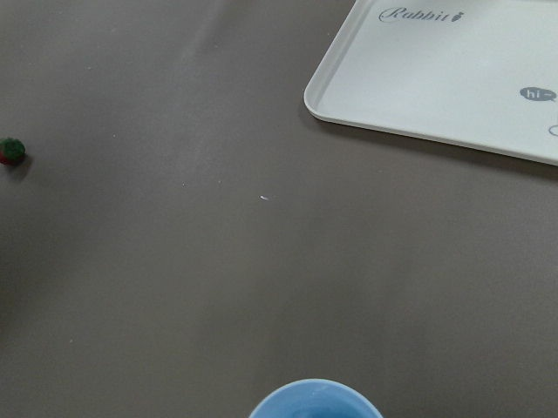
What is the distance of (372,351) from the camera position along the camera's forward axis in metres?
0.28

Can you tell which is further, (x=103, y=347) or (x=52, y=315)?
(x=52, y=315)

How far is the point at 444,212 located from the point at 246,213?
0.17 m

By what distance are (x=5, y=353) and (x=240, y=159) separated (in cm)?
26.8

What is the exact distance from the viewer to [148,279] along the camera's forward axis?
0.35 metres

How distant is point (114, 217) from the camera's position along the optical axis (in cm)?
39.8

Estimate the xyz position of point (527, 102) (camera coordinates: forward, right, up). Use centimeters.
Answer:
(35.1, 21.6, 9.2)

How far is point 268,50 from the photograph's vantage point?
0.48 metres

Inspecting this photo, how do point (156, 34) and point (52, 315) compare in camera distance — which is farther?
point (156, 34)

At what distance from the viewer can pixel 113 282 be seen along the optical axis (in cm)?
35.8

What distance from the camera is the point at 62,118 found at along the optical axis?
1.652 feet

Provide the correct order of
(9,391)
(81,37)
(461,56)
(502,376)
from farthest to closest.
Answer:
(81,37) → (461,56) → (9,391) → (502,376)

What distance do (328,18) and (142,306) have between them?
1.252 feet

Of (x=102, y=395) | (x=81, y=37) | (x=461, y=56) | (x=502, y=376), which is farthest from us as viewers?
(x=81, y=37)

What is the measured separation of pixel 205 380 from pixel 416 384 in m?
0.15

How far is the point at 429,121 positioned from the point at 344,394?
260mm

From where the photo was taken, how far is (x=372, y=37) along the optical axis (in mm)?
442

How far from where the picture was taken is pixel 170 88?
1.584 feet

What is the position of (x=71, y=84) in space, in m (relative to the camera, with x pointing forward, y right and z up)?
(0.538, -0.278, 0.166)

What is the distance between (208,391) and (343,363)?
9.9cm

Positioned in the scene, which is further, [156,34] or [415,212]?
[156,34]

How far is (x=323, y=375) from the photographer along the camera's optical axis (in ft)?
0.91

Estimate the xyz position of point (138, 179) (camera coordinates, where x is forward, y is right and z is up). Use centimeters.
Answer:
(41.6, -14.6, 2.9)
